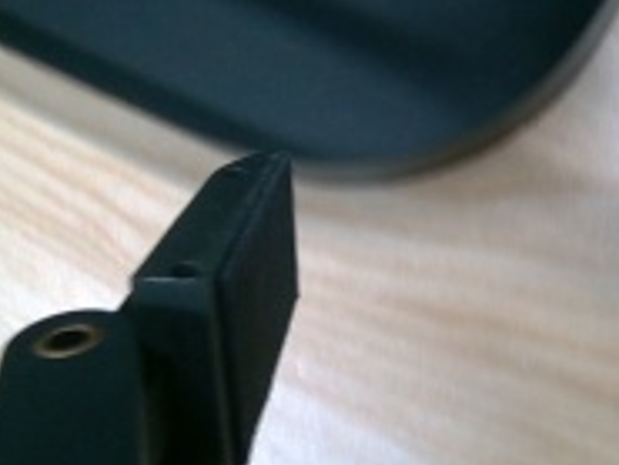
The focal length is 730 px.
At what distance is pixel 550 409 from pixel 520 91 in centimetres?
8.0

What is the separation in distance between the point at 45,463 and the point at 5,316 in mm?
176

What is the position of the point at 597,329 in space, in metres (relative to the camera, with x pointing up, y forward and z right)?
(-0.024, 0.172, 0.071)

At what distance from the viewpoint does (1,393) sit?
66 millimetres

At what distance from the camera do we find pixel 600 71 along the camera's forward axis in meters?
0.18

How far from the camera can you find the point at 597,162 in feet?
0.58

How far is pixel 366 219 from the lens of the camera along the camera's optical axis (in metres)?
0.19

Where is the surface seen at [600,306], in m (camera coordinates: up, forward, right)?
(-0.018, 0.172, 0.072)

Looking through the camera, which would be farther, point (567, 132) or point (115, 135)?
point (115, 135)

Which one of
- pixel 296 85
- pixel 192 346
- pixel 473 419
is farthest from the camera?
pixel 296 85

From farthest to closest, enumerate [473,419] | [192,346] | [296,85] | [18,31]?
[18,31] > [296,85] > [473,419] > [192,346]

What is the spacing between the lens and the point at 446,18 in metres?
0.19

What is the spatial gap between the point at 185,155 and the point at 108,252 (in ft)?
0.11

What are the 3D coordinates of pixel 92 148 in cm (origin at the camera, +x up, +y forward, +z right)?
(2.5, 22.0, -6.1)

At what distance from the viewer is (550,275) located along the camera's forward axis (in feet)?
0.58

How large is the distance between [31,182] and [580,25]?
161mm

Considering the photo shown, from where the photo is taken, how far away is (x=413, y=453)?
7.18 inches

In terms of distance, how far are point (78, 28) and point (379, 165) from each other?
10.3 cm

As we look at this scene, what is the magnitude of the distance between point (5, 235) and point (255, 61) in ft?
0.29

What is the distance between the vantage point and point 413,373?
0.605 ft

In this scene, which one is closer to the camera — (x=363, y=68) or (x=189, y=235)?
(x=189, y=235)

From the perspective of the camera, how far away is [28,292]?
220 millimetres

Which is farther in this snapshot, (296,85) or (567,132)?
(296,85)
